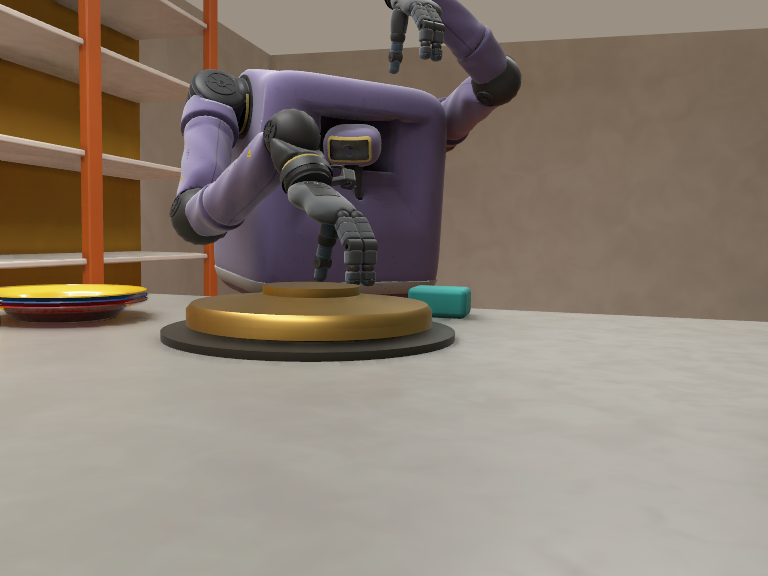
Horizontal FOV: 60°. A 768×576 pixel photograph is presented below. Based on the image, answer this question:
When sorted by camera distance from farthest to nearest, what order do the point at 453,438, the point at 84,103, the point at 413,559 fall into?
the point at 84,103 → the point at 453,438 → the point at 413,559

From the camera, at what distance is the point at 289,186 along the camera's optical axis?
2.658 feet

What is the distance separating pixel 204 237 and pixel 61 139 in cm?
314.3

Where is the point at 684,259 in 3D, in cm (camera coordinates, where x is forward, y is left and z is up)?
(710.1, -321.6, 30.5)

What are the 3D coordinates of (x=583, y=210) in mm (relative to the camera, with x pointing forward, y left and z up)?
(7328, -2204, 856)

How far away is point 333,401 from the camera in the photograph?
431 millimetres

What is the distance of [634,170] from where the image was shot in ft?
23.51

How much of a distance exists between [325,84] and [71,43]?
2.31m

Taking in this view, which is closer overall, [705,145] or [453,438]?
[453,438]

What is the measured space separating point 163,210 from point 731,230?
5736mm

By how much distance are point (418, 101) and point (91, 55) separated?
232.4 centimetres

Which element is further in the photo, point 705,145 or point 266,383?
point 705,145

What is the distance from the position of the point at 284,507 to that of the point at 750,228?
7.73m

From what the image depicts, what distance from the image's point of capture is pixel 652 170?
23.360ft

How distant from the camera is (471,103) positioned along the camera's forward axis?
4.184 ft

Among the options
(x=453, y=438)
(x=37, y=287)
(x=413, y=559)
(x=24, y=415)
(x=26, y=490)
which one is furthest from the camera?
(x=37, y=287)

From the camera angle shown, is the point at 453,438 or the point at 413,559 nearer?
the point at 413,559

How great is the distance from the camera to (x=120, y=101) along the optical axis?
13.715 feet

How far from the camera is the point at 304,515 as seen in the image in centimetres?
25.5

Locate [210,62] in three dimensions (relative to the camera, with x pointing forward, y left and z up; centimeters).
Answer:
(406.4, 106.3, 138.2)

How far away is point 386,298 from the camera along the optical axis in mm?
727

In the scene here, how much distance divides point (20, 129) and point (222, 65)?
3.90m

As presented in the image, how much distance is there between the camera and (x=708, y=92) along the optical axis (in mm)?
6930
